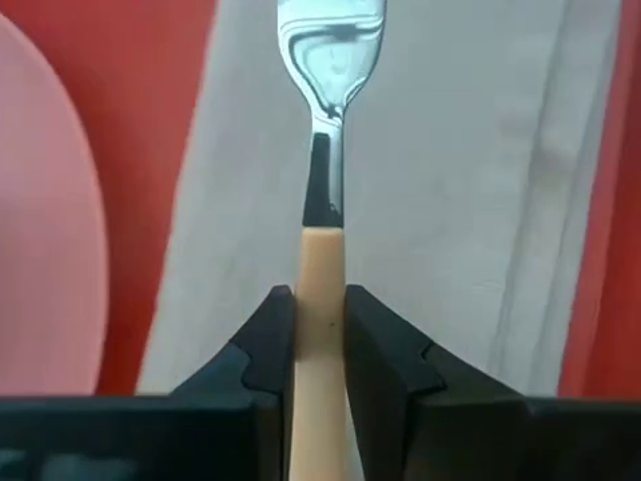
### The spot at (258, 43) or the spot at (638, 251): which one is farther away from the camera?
the spot at (258, 43)

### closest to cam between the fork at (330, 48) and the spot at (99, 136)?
the fork at (330, 48)

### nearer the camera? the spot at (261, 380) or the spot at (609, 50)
the spot at (261, 380)

